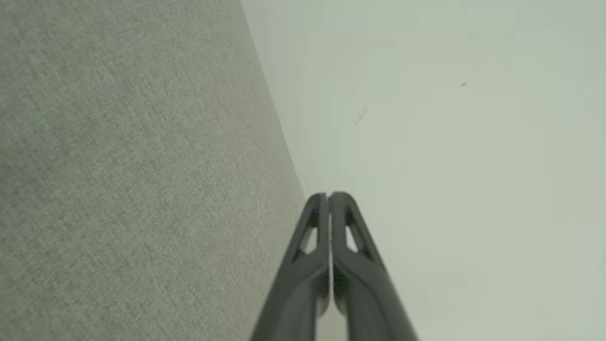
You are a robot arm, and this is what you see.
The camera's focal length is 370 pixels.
Compare the depth of the surface at 562,100 and the surface at 210,24. Which is farther? Reply in plain English.
The surface at 562,100 lies farther out.
Which is nearest the camera out of the surface at 410,170 and the surface at 49,277? Reply in plain English.
The surface at 49,277 is nearer the lens.
nearer the camera? the surface at 105,56 or the surface at 527,168
Reply in plain English.
The surface at 105,56 is nearer.
